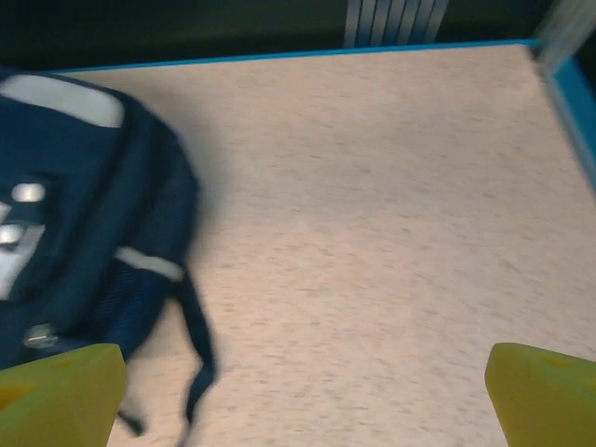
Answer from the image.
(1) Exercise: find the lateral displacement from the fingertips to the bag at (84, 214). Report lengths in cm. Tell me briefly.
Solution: For the bag at (84, 214): 16.8 cm left.
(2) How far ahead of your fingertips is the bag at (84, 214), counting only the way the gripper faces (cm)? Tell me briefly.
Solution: Looks like 18.5 cm.
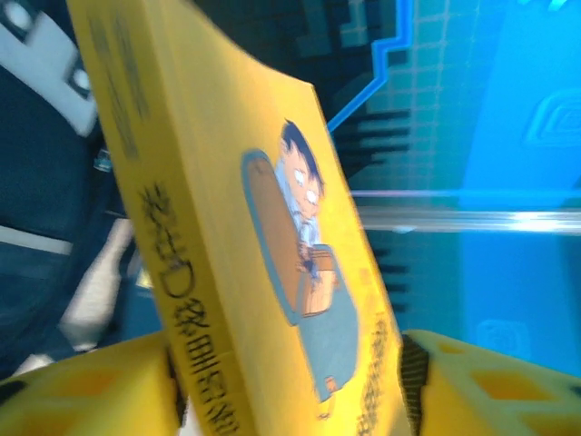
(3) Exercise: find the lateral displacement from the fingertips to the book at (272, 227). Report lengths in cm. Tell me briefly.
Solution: For the book at (272, 227): 0.7 cm left.
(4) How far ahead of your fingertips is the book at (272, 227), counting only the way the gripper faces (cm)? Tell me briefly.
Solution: Looks like 2.4 cm.
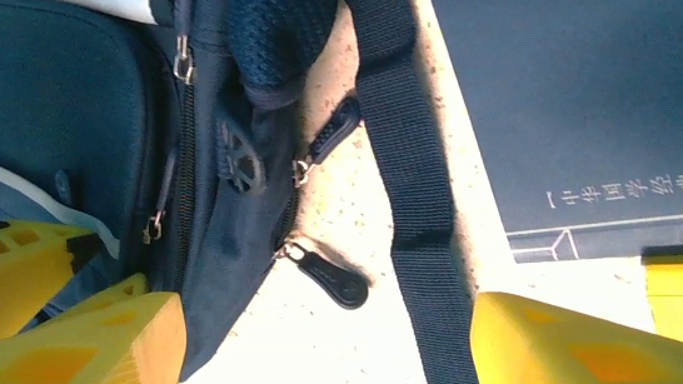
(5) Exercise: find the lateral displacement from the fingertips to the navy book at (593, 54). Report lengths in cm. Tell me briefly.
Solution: For the navy book at (593, 54): 6.6 cm right.
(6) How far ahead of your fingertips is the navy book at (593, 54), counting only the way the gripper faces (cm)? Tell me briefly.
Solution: Looks like 4.8 cm.
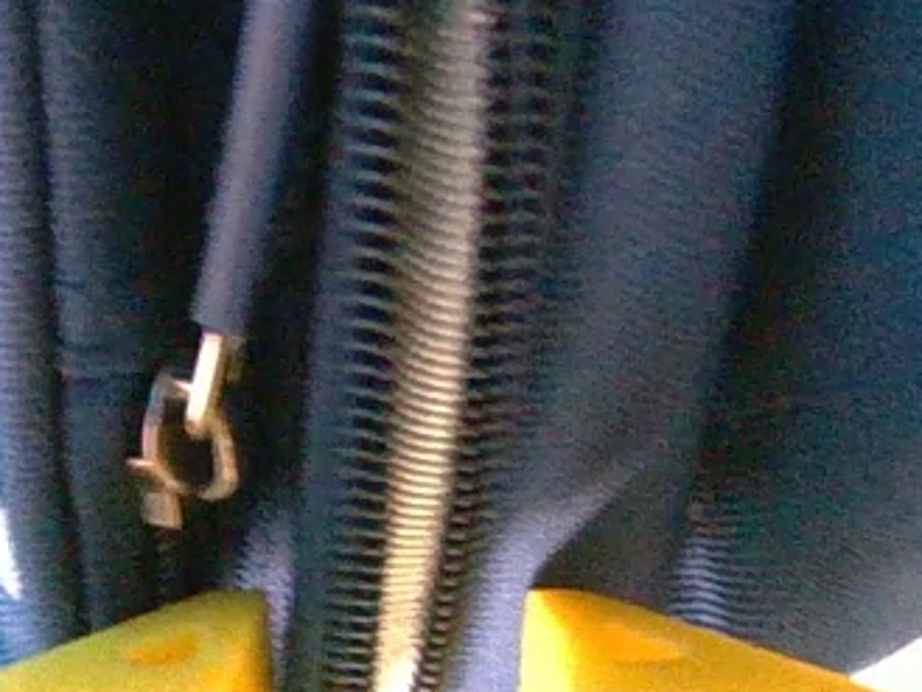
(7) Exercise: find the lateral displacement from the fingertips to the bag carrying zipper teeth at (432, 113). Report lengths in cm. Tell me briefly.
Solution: For the bag carrying zipper teeth at (432, 113): 0.2 cm right.
